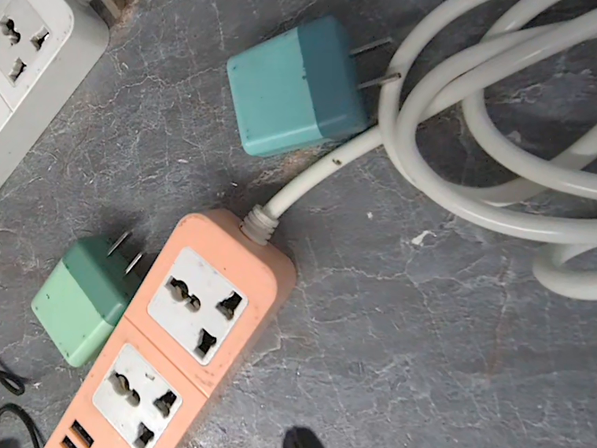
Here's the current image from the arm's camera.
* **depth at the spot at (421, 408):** 23.3 cm
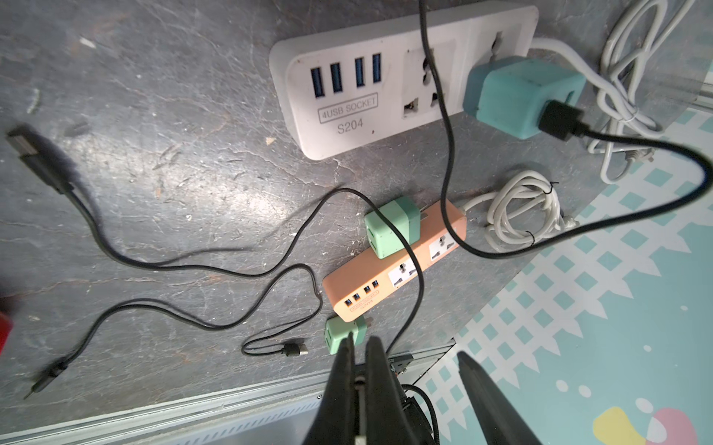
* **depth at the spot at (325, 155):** 13.7 cm
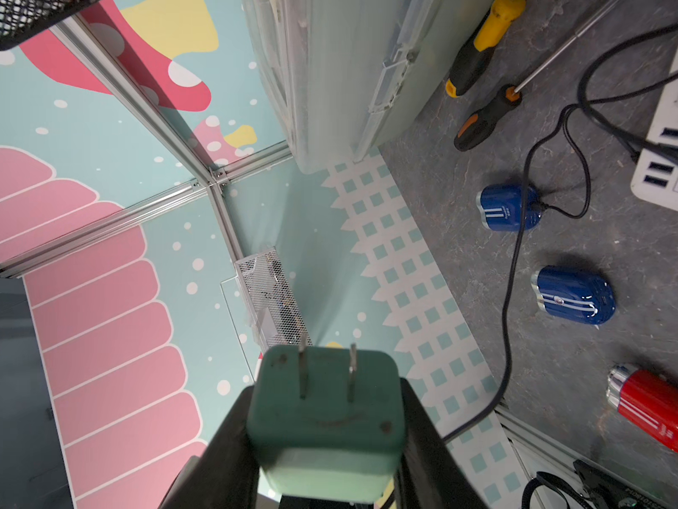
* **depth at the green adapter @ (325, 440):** 7.0 cm
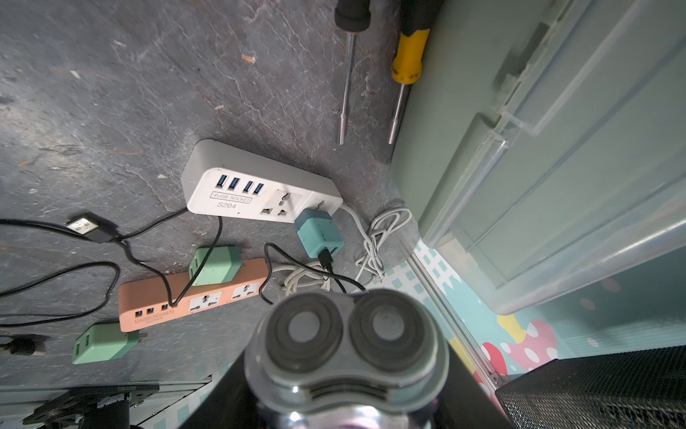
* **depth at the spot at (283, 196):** 23.7 cm
